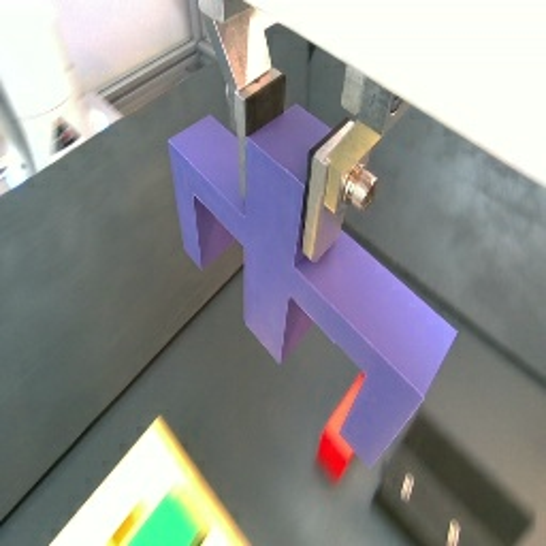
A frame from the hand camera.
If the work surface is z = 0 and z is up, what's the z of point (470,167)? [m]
0.107 m

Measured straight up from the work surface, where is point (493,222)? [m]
0.080 m

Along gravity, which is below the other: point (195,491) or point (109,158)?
point (195,491)

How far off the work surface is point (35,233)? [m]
0.137 m

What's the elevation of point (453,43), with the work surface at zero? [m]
0.360 m

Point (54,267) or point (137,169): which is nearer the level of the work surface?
point (54,267)

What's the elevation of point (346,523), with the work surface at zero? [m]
0.000 m

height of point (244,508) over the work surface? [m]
0.000 m

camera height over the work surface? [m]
0.387 m

